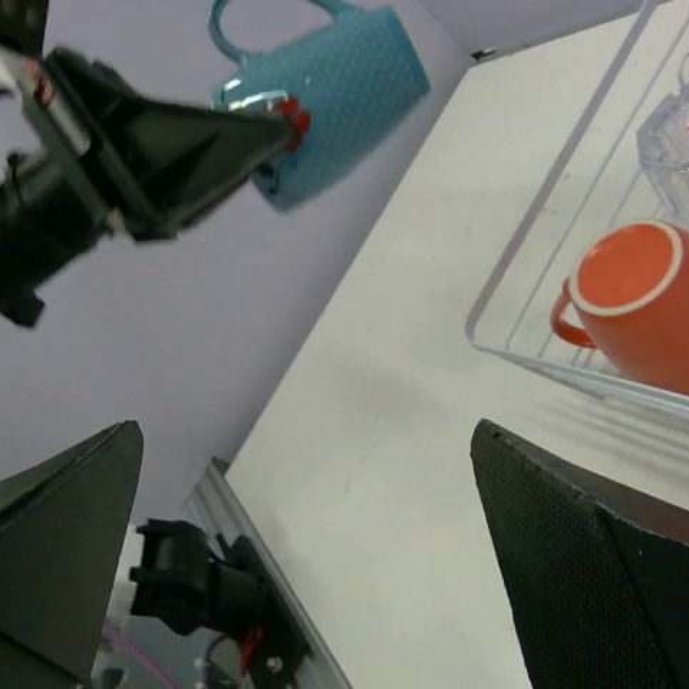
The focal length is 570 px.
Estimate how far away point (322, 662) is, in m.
0.490
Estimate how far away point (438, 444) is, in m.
0.510
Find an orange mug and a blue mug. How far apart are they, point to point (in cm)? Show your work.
Orange mug: at (665, 305), depth ≈ 26.7 cm
Blue mug: at (346, 79), depth ≈ 27.9 cm
Difference in the image plane ≈ 18.9 cm
Depth difference = 27.9 − 26.7 = 1.2 cm
Distance = √(difference in the image plane² + depth difference²) = √(18.9² + 1.2²) = 18.9 cm
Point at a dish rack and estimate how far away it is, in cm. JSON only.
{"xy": [594, 190], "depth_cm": 50.5}
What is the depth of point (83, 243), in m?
0.313
